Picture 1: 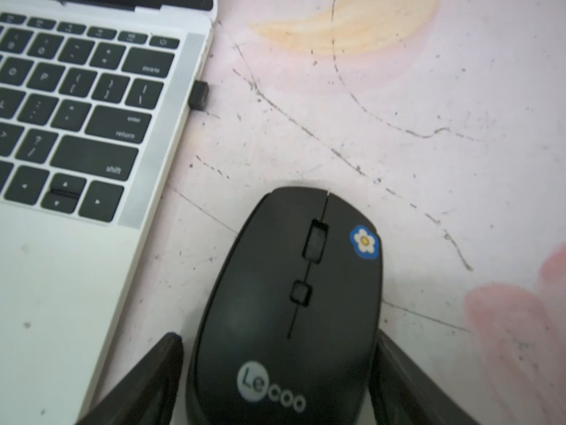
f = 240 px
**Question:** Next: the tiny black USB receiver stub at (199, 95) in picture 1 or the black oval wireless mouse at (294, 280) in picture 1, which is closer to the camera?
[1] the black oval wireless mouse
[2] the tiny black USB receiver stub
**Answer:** [1]

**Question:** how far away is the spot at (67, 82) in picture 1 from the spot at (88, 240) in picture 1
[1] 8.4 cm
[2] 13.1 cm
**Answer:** [1]

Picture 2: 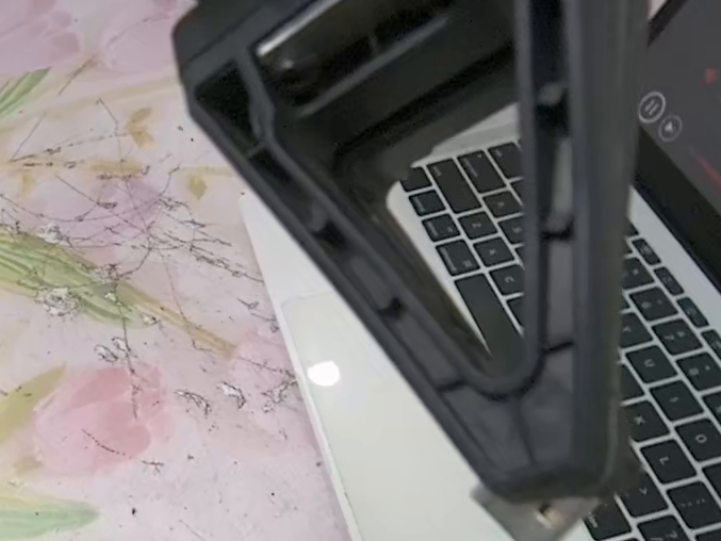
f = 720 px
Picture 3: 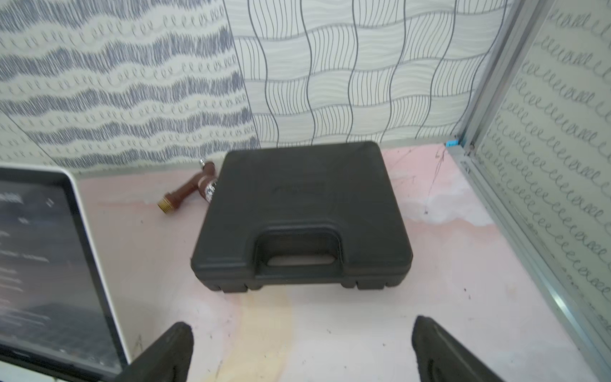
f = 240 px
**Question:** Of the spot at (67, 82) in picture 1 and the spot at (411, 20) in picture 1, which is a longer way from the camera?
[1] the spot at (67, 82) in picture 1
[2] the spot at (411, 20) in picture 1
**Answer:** [2]

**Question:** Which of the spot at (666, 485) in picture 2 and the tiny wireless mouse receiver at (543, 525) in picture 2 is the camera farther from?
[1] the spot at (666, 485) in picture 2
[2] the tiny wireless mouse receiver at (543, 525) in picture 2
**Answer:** [1]

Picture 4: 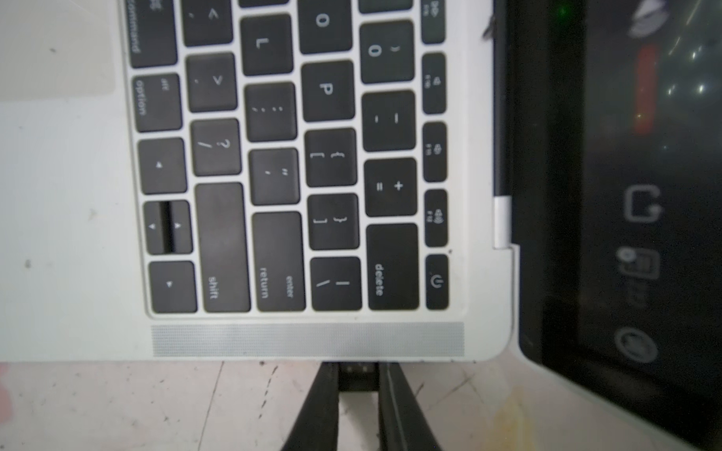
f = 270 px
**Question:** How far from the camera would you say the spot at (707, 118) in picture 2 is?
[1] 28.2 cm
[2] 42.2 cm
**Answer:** [2]

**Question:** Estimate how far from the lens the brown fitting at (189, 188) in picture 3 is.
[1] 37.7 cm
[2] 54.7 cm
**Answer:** [1]

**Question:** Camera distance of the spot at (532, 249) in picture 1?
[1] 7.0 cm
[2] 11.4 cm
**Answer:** [2]

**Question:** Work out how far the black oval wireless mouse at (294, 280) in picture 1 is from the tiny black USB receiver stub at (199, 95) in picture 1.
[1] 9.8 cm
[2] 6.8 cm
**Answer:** [1]

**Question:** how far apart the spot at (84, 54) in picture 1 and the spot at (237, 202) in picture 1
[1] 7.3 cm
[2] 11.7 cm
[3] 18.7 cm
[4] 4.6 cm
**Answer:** [2]

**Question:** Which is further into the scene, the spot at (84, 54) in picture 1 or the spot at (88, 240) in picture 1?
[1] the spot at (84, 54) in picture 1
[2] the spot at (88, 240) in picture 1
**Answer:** [1]

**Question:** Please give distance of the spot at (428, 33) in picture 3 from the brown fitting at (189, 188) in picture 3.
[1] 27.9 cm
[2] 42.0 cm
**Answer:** [2]

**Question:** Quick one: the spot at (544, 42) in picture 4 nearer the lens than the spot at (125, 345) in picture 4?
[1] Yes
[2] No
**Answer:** [1]

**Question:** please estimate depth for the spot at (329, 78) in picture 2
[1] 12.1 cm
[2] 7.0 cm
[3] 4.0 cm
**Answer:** [1]

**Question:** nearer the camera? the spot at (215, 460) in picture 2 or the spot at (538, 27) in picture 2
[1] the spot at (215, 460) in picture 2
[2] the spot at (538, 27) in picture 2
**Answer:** [2]

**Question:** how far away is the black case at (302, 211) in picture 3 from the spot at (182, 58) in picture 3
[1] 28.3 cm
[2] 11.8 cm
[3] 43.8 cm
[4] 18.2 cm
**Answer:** [1]

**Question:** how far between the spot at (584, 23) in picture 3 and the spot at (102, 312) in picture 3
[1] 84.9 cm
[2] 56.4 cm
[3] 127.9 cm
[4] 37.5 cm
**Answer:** [2]

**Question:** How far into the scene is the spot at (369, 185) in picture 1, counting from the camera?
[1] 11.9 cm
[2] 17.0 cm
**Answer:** [1]

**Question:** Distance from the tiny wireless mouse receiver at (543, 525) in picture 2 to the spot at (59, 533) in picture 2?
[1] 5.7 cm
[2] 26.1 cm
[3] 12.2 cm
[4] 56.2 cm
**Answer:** [2]

